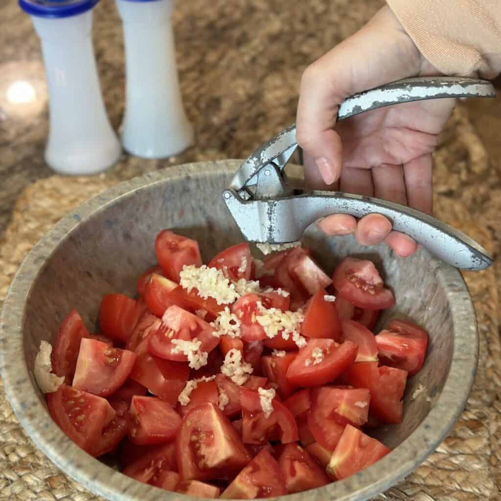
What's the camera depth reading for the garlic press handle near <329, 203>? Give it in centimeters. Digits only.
57.6

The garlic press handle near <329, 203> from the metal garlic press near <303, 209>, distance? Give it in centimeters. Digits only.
1.7

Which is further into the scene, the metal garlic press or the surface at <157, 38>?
surface at <157, 38>

